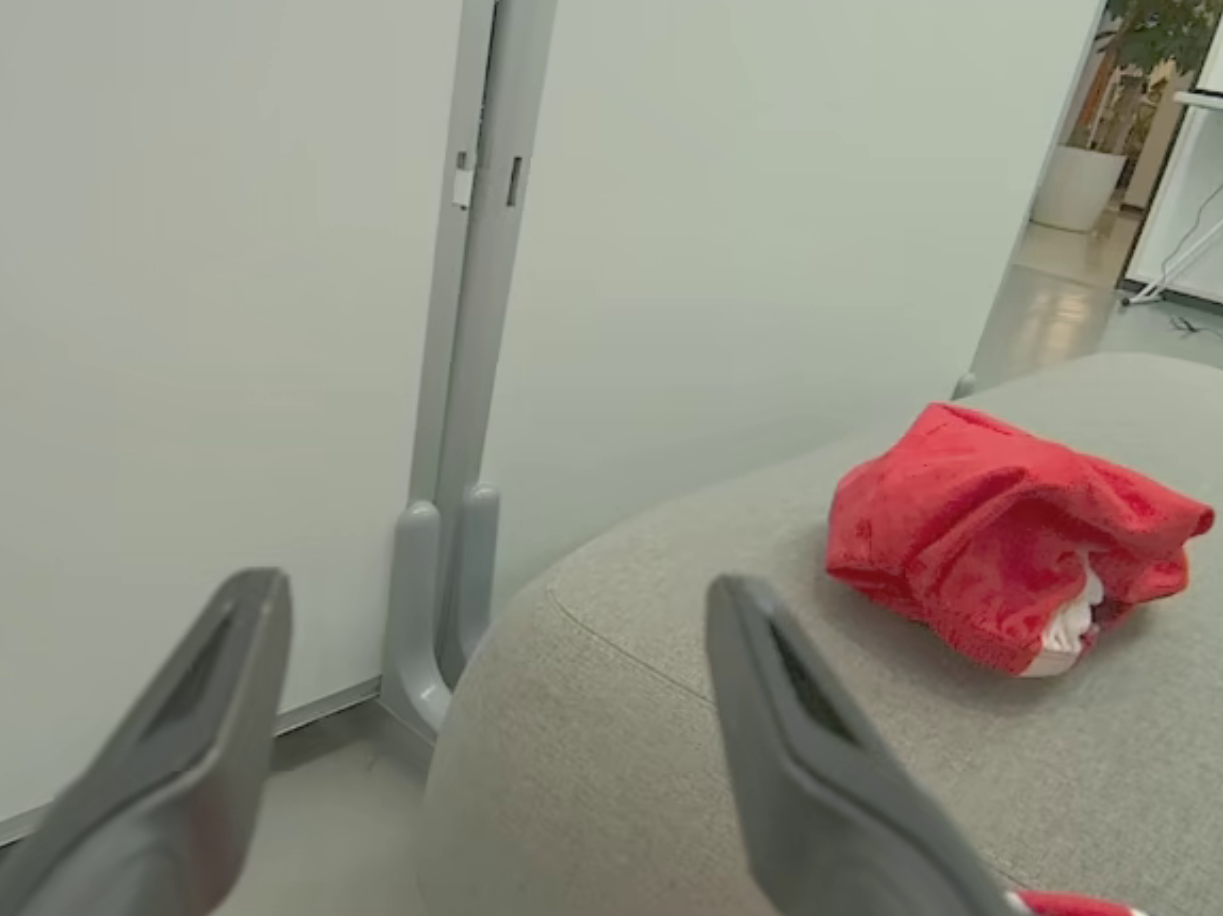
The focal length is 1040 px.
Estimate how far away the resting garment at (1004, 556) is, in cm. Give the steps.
Real size ≈ 9.3 cm
Endpoints: (965, 657), (1049, 442)
Size in the image = √((1049 − 965)² + (657 − 442)²) = 231 px
Distance from the camera = focal length × real size ÷ size in the image = 1040 × 9.3 ÷ 231 = 41.9 cm
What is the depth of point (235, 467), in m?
0.680
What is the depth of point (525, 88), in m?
0.717
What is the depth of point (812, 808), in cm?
7.9
